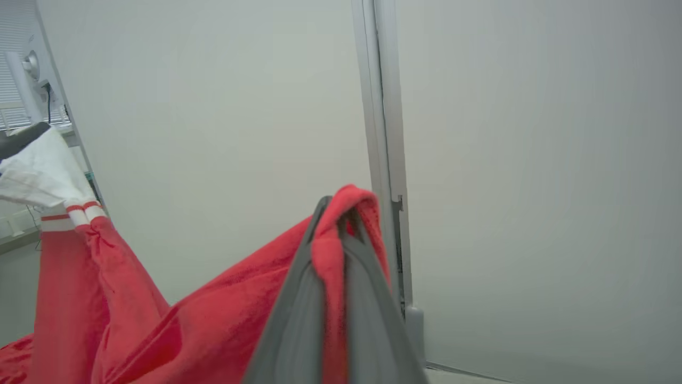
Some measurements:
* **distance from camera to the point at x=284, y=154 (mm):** 585
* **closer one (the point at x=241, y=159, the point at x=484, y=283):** point at x=484, y=283
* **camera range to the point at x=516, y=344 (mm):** 529
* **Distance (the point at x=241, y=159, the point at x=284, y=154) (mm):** 124
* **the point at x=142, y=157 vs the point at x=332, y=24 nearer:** point at x=332, y=24
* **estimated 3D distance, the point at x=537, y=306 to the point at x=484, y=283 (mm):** 106
